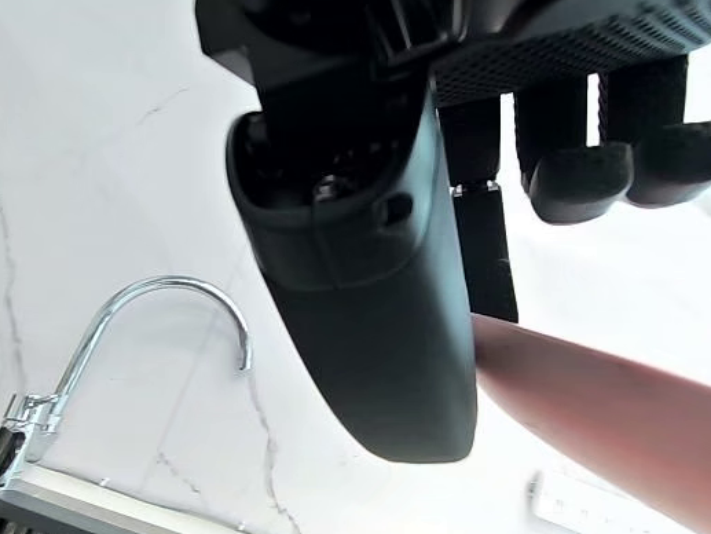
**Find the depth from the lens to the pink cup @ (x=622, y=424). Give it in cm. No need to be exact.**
8 centimeters

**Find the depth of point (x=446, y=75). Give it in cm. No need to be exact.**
7 centimeters

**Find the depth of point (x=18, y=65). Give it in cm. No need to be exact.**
56 centimeters

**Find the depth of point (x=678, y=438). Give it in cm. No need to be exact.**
8 centimeters

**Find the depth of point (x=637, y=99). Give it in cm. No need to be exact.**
10 centimeters

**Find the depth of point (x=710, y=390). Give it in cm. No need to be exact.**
8 centimeters

